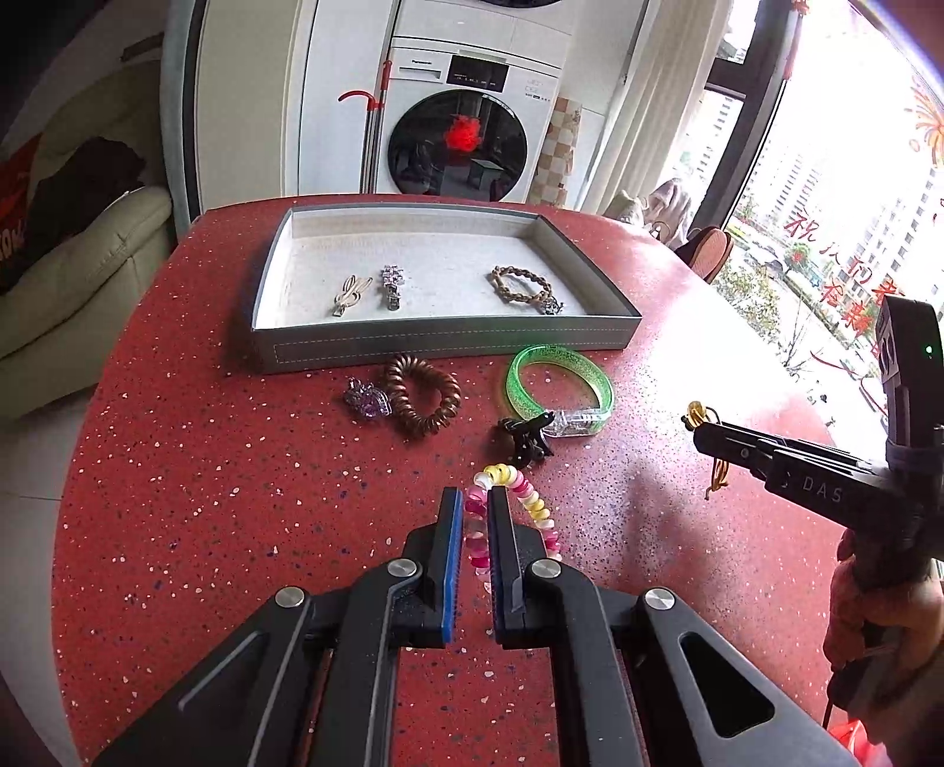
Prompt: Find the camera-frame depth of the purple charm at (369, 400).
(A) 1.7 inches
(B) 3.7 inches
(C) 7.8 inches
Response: (C)

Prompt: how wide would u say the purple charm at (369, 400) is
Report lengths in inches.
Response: 0.8 inches

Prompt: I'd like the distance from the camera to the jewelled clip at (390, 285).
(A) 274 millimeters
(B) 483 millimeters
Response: (A)

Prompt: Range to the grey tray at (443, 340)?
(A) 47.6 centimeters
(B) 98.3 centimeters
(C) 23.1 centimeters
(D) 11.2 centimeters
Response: (C)

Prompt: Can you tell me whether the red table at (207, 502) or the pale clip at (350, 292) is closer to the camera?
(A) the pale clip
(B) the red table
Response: (B)

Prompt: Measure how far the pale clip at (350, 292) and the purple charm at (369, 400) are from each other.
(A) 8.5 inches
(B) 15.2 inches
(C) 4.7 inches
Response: (C)

